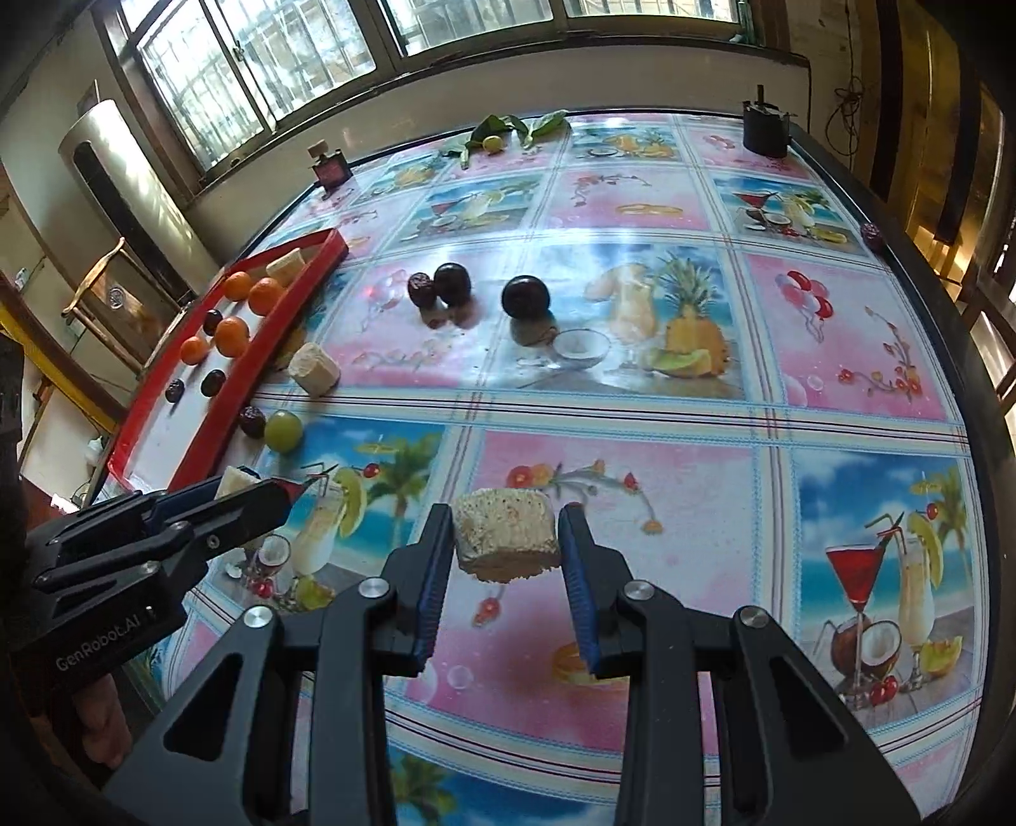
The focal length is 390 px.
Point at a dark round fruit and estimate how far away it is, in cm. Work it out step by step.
Pixel: (524, 297)
Endpoints: (501, 297), (550, 297)
Size in pixels = 550 - 501 = 49 px
True size ~ 2.7 cm
Distance from the camera = focal length * true size / size in pixels = 390 * 2.7 / 49 = 21.5 cm
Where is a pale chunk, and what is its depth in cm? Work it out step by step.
Pixel: (506, 540)
Endpoints: (457, 541), (553, 527)
Size in pixels = sqrt((553 - 457)**2 + (541 - 527)**2) = 97 px
True size ~ 2.7 cm
Distance from the camera = focal length * true size / size in pixels = 390 * 2.7 / 97 = 10.9 cm
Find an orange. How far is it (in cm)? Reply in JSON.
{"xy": [266, 293], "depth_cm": 29.1}
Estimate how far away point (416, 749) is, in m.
0.104
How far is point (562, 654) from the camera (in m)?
0.121
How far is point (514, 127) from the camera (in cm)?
44.0
